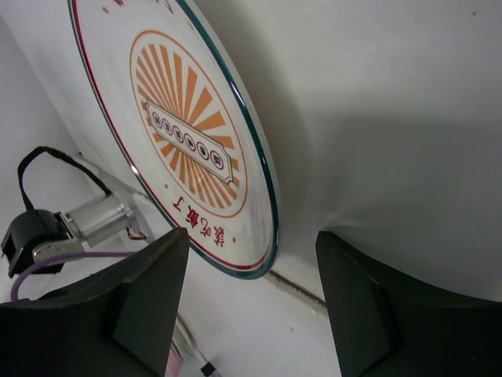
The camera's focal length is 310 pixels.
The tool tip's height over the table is 2.0 centimetres.
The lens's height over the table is 8.1 centimetres.
